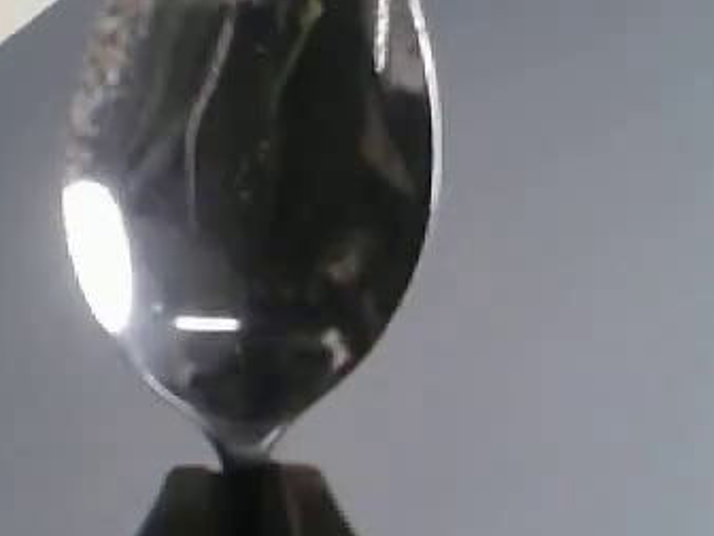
Which lies at a shorter distance from the camera: the spot at [287, 26] or the spot at [668, 198]?
Options: the spot at [668, 198] | the spot at [287, 26]
the spot at [287, 26]
Estimate the distance between the camera and the spot at [117, 179].
Options: 8 inches | 16 inches | 4 inches | 30 inches
4 inches
If I drew a straight line from the spot at [287, 26] to the spot at [117, 179], how long would it be in inches? Roughly is fine.
1 inch.
